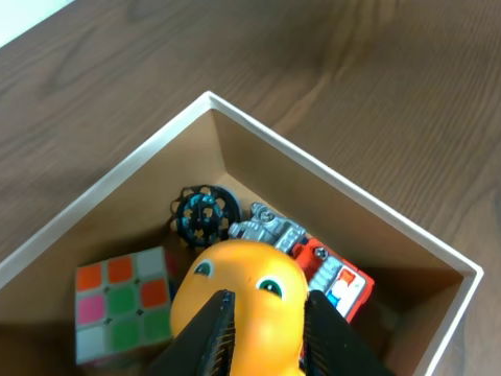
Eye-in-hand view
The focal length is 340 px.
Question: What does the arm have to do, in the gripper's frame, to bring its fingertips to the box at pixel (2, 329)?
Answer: 148 millimeters to the left, 84 millimeters down and 65 millimeters forward

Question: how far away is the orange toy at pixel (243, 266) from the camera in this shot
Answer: about 127 millimeters

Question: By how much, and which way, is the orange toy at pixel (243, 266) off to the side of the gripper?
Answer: 7 millimeters to the left

